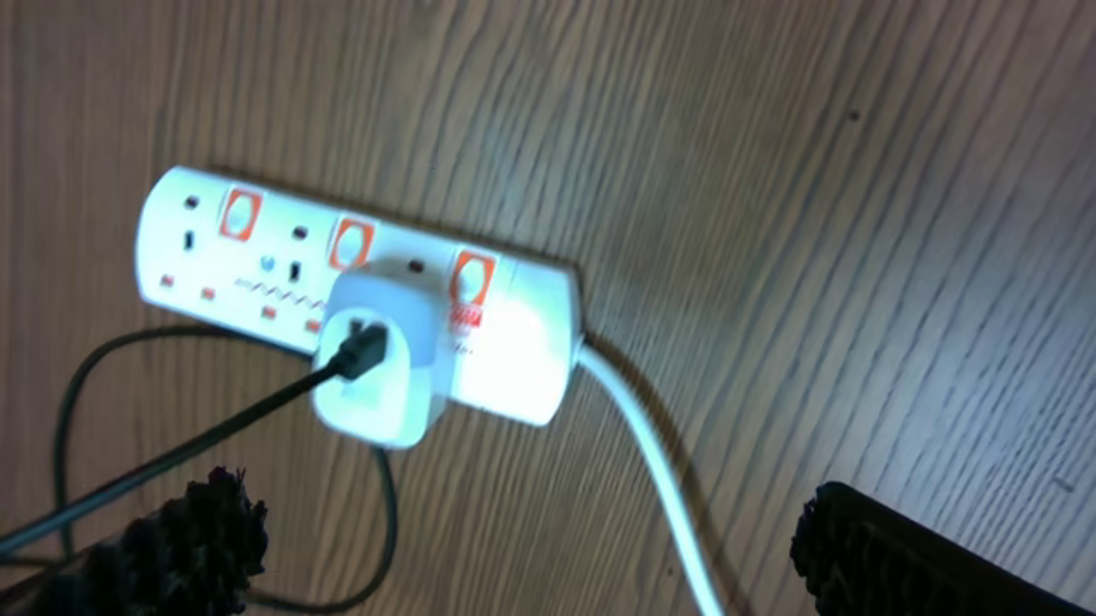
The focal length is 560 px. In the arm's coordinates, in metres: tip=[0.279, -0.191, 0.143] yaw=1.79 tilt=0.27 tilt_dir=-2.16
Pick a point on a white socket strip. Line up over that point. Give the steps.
White socket strip: at (249, 248)
Going straight down, the gripper lands at: (611, 305)
Offset right in the picture ~ -0.158 m
Offset up in the picture ~ 0.023 m
Picture right, in the arm's axes = (cos(yaw), sin(yaw)) = (cos(1.79), sin(1.79)) = (-0.217, 0.976)
Picture up, in the arm's axes = (-sin(yaw), cos(yaw)) = (-0.976, -0.217)
Move = offset right * picture right + offset up * picture up = -0.158 * (-0.217, 0.976) + 0.023 * (-0.976, -0.217) = (0.012, -0.159) m
New position = tip + move = (0.279, -0.191) + (0.012, -0.159) = (0.291, -0.350) m
Distance to move = sqrt(0.012**2 + (-0.159)**2) = 0.159 m
Lined up to begin with (within 0.02 m)? 0.159 >= 0.02, so no
